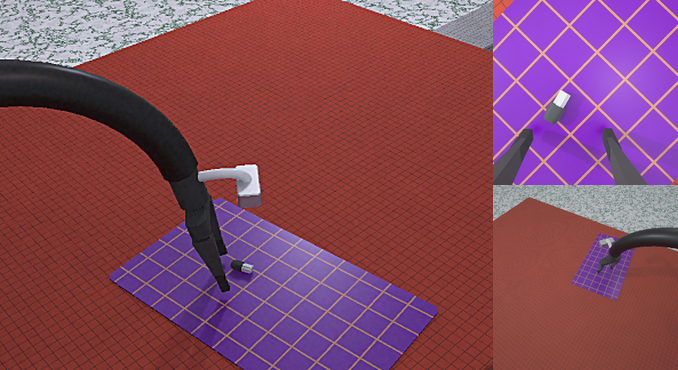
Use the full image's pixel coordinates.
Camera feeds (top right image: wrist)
Question: How far is the plug seen at (556, 108) from where the picture was taken (inches)?
Answer: Approx. 5.8in.

Question: Where along the depth axis is point (664, 124), counting from the camera (inches)?
Answer: Approx. 6.5in.

Question: Can you tell how far point (590, 33) is from the camera (inches)?
Answer: Approx. 6.4in.

Question: Is point (649, 108) out past 9in from the camera? Return a boolean.
Answer: False

Question: how far away is point (559, 29) from the camera in this shot
Report lengths in inches.
Answer: Approx. 6.3in.

Question: What's the camera's distance to point (550, 84) (inches)?
Answer: Approx. 6.3in.

Question: the depth at point (664, 76) (inches)?
Answer: Approx. 6.5in.

